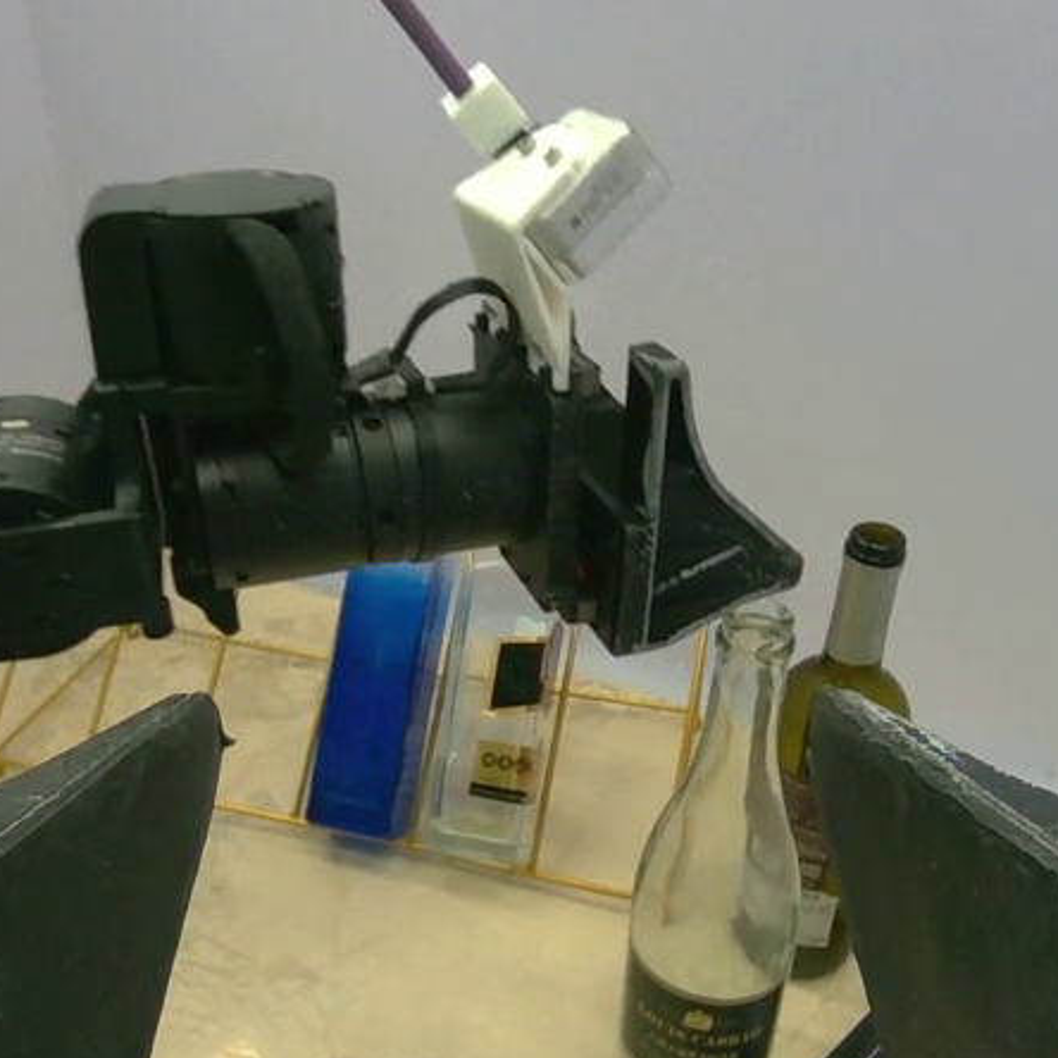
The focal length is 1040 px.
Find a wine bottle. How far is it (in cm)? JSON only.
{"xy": [718, 868], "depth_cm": 46.3}
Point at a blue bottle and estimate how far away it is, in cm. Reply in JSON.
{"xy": [368, 744], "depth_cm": 68.9}
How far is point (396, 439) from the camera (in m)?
0.312
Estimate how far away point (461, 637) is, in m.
0.687
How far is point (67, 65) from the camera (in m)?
0.885
